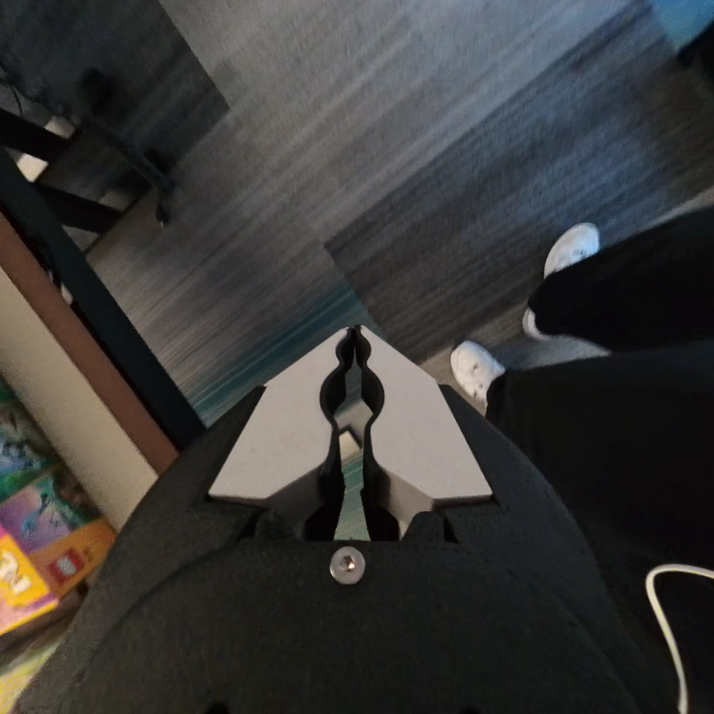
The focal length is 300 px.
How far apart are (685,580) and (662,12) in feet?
3.792

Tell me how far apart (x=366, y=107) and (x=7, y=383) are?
94.0 centimetres

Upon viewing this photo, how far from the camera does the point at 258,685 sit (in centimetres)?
3.9

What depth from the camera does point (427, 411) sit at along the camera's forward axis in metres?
0.086

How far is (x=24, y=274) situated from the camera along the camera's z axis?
273mm

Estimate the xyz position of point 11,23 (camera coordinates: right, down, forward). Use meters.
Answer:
(-1.047, -1.011, 0.908)

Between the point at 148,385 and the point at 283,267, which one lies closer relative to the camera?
the point at 148,385

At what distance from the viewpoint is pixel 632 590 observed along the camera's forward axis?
0.641ft

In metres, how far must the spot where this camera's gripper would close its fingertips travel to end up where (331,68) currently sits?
0.996

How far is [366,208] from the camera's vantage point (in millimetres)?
851

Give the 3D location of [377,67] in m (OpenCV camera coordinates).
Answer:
(0.053, -0.757, 0.784)

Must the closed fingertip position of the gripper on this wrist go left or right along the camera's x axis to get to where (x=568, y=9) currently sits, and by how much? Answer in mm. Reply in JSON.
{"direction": "right", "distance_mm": 497}

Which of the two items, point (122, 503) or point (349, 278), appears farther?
point (349, 278)

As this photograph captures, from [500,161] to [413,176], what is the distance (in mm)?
224

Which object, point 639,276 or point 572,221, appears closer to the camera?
point 639,276

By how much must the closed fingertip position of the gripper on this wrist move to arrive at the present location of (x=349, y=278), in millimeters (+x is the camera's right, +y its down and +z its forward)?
(-22, -219, 741)

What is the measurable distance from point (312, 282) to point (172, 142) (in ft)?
1.937

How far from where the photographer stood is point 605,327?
19.14 inches

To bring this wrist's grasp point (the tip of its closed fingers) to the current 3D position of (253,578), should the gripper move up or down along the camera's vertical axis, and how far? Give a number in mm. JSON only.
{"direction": "down", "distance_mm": 50}

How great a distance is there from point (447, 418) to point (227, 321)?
1.010 meters

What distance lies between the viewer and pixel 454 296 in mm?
858

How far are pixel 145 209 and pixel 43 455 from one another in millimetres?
956

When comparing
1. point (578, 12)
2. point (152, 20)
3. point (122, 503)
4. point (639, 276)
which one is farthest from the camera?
point (152, 20)

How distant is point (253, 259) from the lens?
92.8 centimetres

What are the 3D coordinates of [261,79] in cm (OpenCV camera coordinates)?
(-26.4, -77.0, 83.0)

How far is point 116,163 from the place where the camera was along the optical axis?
0.938m

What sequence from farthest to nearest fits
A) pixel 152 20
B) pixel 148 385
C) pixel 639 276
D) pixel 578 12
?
pixel 152 20, pixel 578 12, pixel 639 276, pixel 148 385
